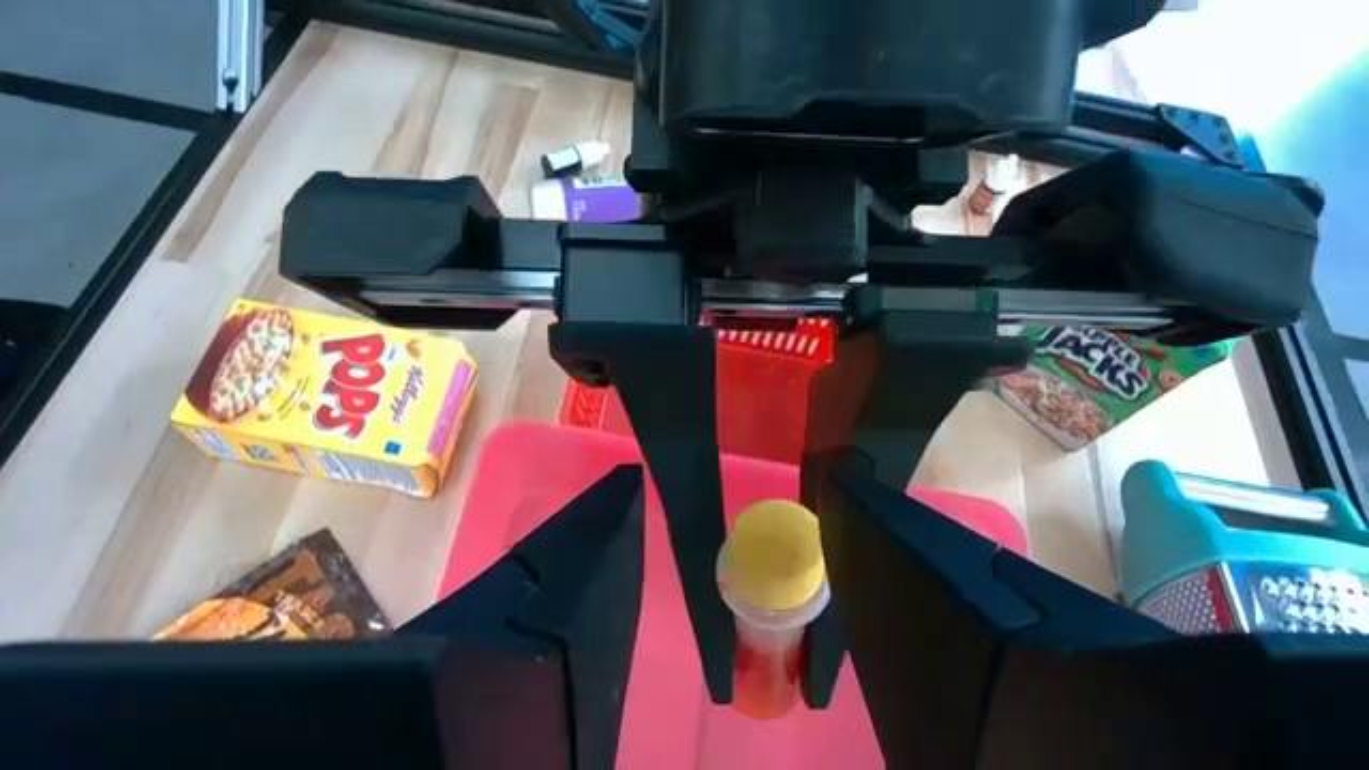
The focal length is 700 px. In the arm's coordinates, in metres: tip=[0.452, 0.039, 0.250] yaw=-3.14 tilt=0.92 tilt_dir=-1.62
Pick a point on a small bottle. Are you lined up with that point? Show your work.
Small bottle: at (582, 157)
Going straight down, the gripper lands at: (739, 518)
Error right in the picture ≈ -0.062 m
Error up in the picture ≈ 0.341 m
Picture right, in the arm's axes = (cos(yaw), sin(yaw)) = (cos(-3.14), sin(-3.14)) = (-1.000, -0.002)
Picture up, in the arm's axes = (-sin(yaw), cos(yaw)) = (0.002, -1.000)
Move = error right × picture right + error up × picture up = -0.062 × (-1.000, -0.002) + 0.341 × (0.002, -1.000) = (0.063, -0.341) m
Target = tip + move = (0.452, 0.039) + (0.063, -0.341) = (0.515, -0.302) m
Distance to move = √(0.063² + (-0.341)²) = 0.347 m
Lined up (within 0.02 m)? 0.347 ≥ 0.02, so no
